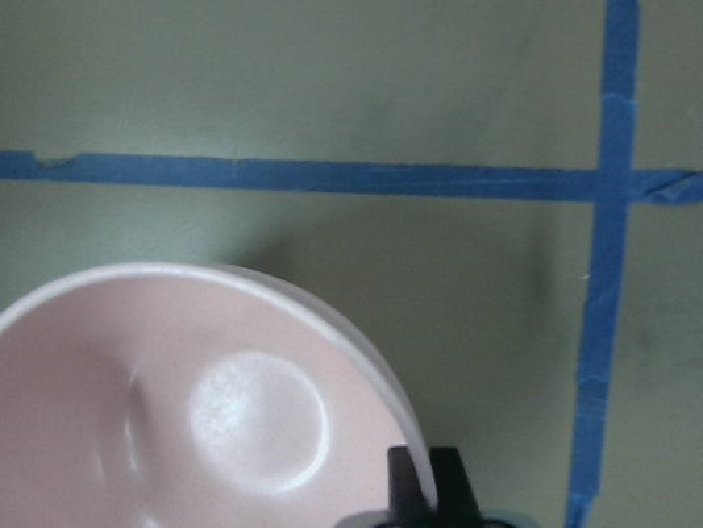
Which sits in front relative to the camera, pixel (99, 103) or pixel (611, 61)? pixel (611, 61)
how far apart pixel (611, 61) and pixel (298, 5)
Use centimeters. 9.7
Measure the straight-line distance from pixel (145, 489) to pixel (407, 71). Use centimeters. 16.0
